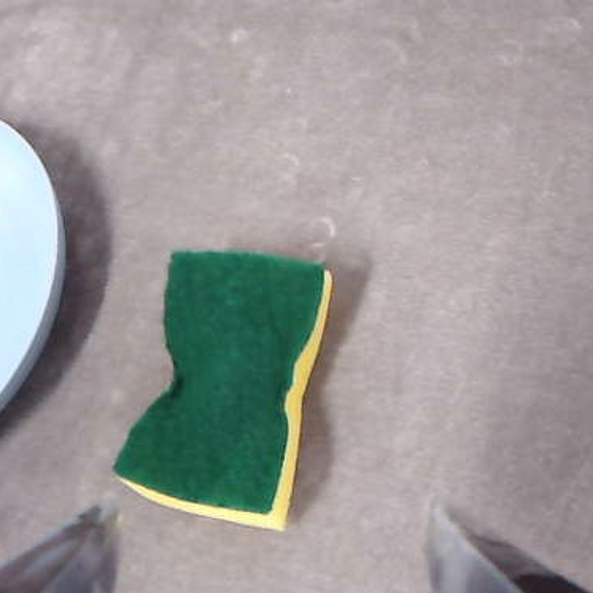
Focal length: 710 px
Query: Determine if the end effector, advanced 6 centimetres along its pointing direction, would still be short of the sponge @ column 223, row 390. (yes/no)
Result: Yes
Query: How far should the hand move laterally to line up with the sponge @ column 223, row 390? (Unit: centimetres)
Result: 2.0 centimetres to the left
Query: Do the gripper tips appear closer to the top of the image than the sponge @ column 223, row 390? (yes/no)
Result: No
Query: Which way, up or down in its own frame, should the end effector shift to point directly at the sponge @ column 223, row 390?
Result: Down
